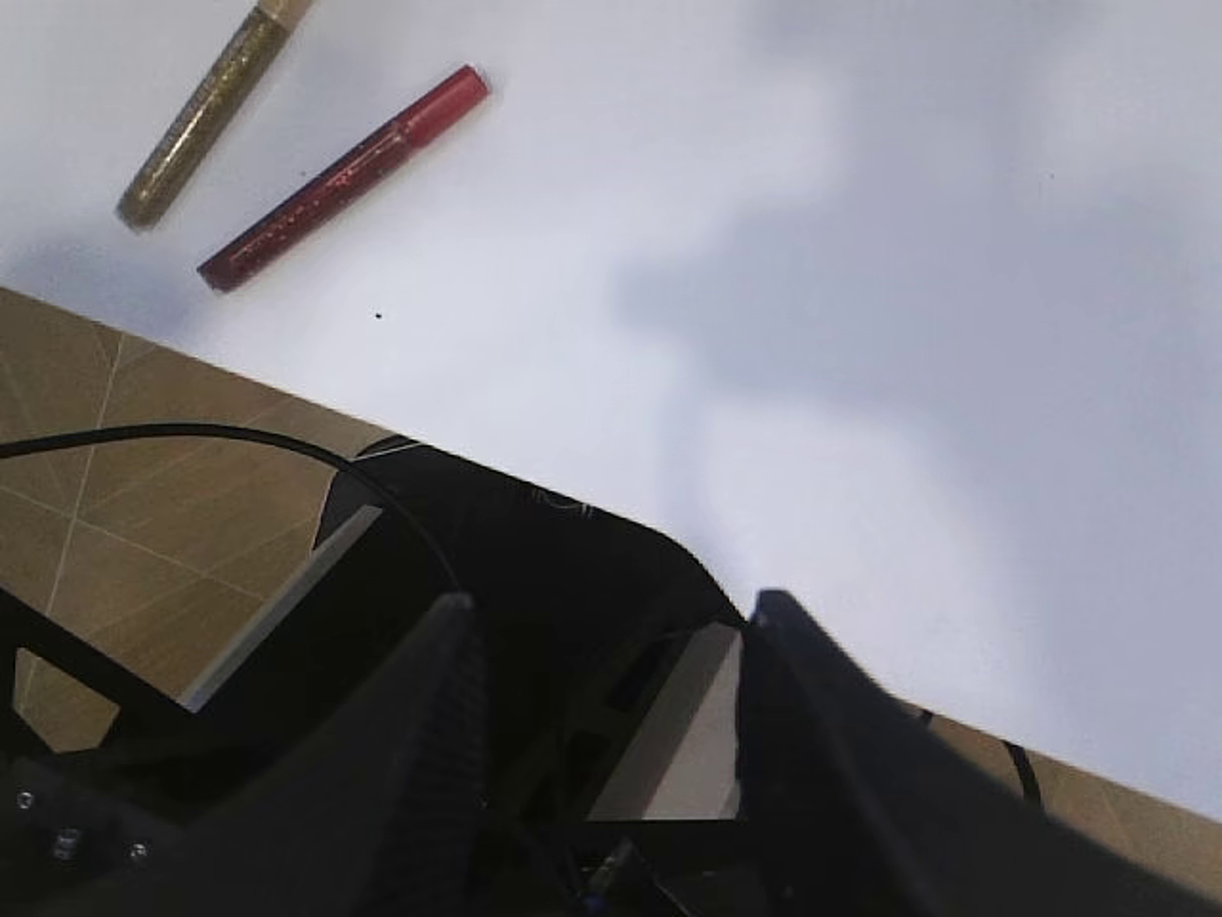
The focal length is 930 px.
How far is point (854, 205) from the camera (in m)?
0.312
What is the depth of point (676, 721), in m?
0.773
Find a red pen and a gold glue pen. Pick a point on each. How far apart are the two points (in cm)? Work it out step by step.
Red pen: pixel (426, 119), depth ~ 33.7 cm
Gold glue pen: pixel (260, 37), depth ~ 35.1 cm
Offset in the image plane ~ 7.3 cm
Depth offset = 35.1 - 33.7 = 1.4 cm
Total distance = sqrt(offset in the image plane**2 + depth offset**2) = sqrt(7.3**2 + 1.4**2) = 7.4 cm
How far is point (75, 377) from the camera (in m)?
1.300
